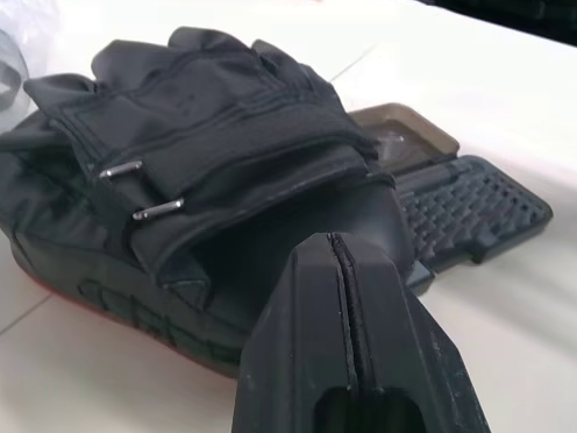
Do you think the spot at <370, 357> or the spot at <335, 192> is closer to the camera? the spot at <370, 357>
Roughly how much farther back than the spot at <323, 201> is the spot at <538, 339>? 5.8 centimeters
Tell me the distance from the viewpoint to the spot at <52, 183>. 21.1 centimeters
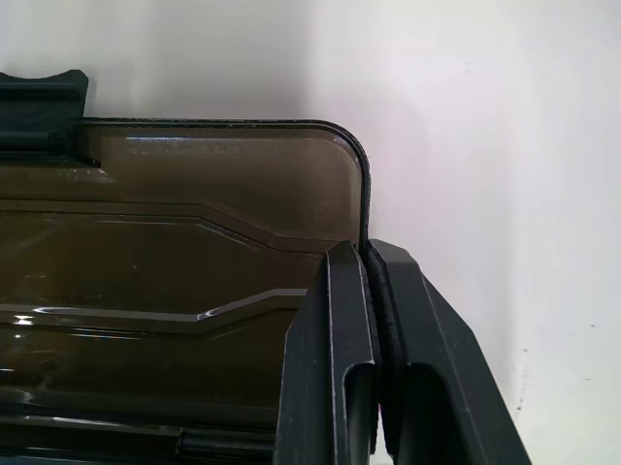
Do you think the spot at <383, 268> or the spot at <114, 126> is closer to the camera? the spot at <383, 268>
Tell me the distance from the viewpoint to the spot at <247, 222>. 10.4 centimeters
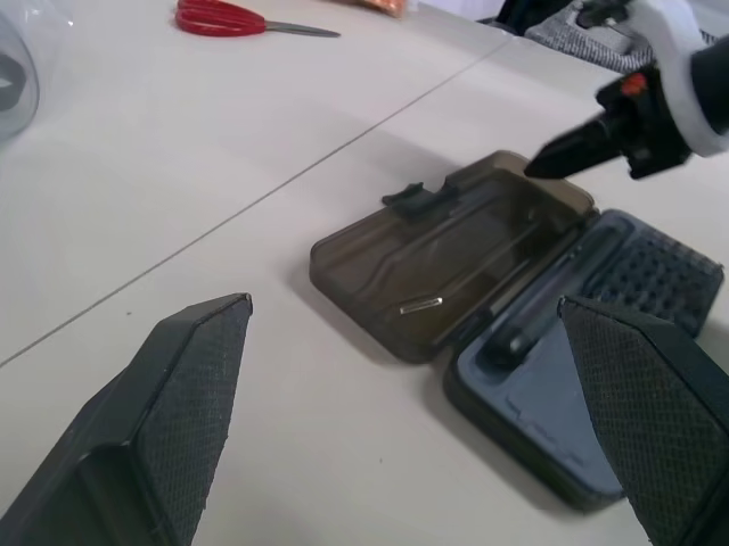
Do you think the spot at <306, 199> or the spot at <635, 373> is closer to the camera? the spot at <635, 373>
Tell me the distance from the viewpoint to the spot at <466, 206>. 28.3 centimeters
